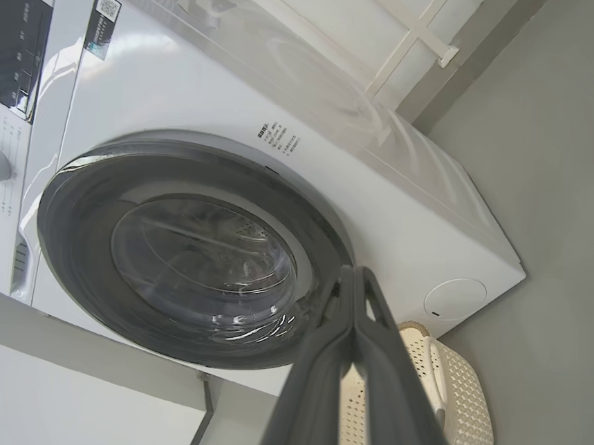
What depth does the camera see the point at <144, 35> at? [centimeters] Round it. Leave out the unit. 36
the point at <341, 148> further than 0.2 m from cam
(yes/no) yes
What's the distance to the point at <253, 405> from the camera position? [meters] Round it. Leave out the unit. 1.32
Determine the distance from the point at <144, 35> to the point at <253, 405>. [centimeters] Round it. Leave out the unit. 131
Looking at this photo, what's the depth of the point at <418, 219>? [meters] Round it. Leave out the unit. 0.44
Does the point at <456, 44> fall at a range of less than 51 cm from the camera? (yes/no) no
